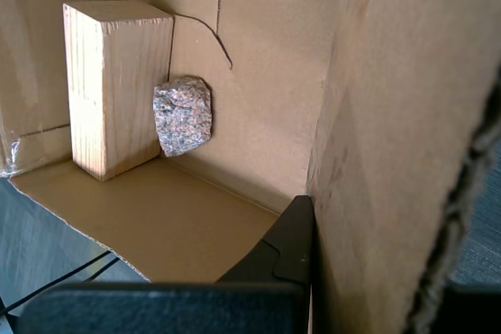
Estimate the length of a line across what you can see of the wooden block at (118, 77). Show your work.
Real size ≈ 12.4 cm
Endpoints: (118, 1), (118, 173)
Size in pixels = 173 − 1 = 172 px
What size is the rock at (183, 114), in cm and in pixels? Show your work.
Real size ≈ 5.1 cm
Endpoints: (178, 80), (189, 149)
Size in pixels = √((189 − 178)² + (149 − 80)²) = 70 px
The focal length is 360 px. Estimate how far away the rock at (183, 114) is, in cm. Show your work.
Distance = focal length × real size / size in pixels = 360 × 5.1 / 70 = 26.2 cm
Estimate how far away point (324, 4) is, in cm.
19.5
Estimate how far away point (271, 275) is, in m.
0.06
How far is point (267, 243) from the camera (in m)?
0.07
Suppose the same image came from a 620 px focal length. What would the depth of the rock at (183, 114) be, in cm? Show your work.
Distance = focal length × real size / size in pixels = 620 × 5.1 / 70 = 45.2 cm
